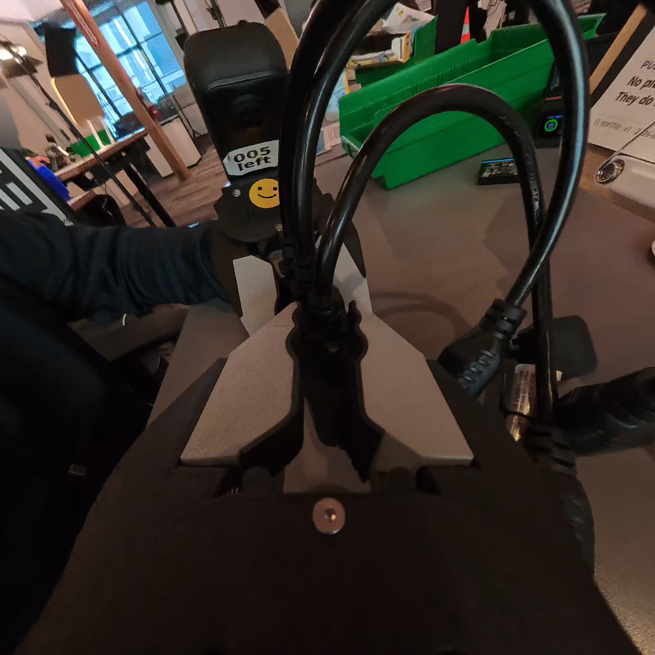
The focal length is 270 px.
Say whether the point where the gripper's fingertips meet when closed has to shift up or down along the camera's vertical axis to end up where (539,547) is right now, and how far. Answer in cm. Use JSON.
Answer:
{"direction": "down", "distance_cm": 5.4}

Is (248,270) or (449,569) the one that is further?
(248,270)

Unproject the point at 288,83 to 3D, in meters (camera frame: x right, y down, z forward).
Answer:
(-0.013, -0.079, 0.089)

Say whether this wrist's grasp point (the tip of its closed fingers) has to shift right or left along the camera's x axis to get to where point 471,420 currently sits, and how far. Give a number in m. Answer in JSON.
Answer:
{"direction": "right", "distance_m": 0.038}

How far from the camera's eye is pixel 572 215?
0.27 metres

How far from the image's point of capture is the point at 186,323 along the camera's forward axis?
0.35 meters

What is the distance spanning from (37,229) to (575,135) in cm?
46.8

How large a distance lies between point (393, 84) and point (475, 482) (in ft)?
2.08

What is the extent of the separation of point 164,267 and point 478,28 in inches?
194.57

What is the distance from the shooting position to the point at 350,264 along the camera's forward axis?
0.18m

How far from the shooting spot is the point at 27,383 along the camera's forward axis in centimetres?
27.1

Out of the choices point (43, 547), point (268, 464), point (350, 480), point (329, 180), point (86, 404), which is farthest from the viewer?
point (329, 180)

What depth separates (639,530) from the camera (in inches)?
4.83

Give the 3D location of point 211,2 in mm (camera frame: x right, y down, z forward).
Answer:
(-483, -1354, 1143)

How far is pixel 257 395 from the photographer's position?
79 mm

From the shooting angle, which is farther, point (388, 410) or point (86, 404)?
point (86, 404)

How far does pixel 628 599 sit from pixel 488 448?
0.13 meters

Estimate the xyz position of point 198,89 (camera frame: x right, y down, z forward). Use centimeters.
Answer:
(-5.6, -10.4, 11.9)

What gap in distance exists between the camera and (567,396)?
137 mm

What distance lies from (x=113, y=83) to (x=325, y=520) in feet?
21.07

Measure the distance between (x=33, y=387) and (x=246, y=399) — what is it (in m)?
0.34

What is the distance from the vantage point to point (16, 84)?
3279 millimetres

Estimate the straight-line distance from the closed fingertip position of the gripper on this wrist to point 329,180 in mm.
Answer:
456

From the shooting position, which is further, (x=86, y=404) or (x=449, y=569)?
(x=86, y=404)

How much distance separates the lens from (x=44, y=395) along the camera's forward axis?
0.913ft

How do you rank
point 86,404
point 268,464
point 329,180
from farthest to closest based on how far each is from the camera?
point 329,180 > point 86,404 > point 268,464

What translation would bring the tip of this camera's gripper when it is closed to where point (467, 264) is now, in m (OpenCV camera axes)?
(0.136, -0.046, 0.112)
